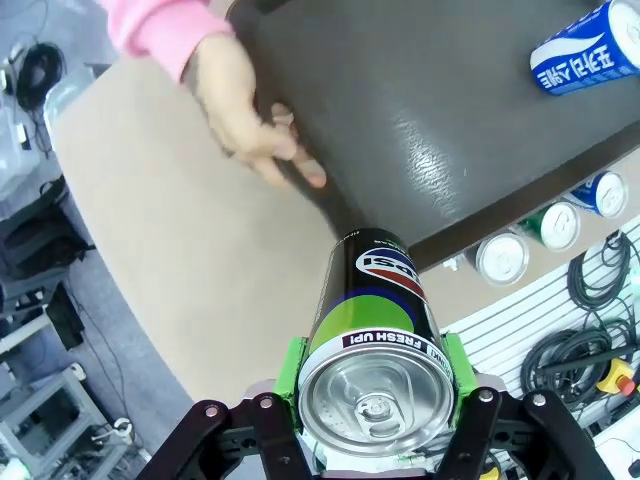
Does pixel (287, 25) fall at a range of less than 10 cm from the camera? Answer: No.
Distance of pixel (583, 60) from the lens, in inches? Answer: 7.8 in.
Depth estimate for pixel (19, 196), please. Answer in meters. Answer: 1.532 m.
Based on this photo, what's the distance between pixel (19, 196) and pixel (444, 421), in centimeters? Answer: 226.7 cm.
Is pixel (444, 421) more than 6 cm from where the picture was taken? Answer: Yes.
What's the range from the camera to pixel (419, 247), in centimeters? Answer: 33.1 cm.
